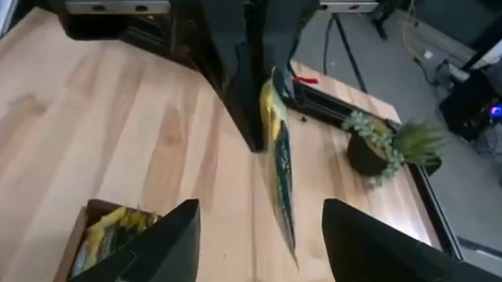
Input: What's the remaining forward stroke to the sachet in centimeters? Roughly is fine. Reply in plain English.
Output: Counting only the direction the gripper points, the sachet is ahead of the jaw tips by 4 cm.
